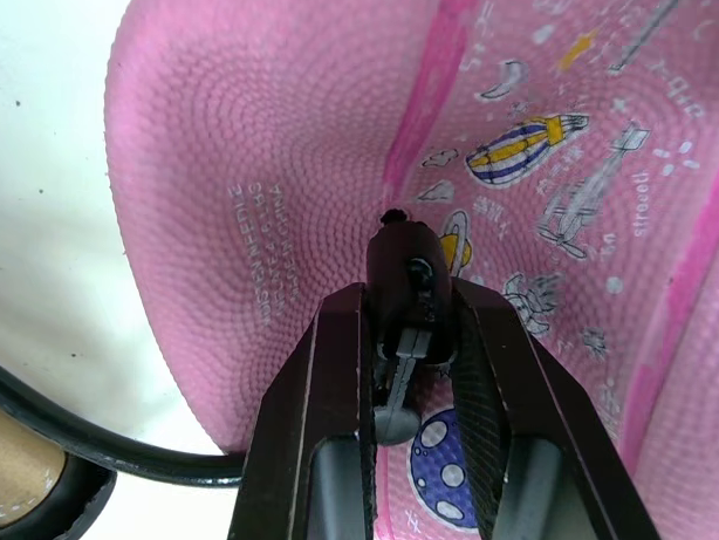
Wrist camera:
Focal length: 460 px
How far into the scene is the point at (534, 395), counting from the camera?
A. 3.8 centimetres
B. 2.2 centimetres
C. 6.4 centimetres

C.

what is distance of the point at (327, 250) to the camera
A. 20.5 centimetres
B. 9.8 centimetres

B.

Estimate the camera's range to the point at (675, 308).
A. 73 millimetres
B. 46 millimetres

A.

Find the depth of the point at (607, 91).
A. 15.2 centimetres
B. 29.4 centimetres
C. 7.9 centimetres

C.

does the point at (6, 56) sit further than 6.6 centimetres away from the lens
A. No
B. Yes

B.

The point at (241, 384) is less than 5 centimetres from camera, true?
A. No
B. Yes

A.

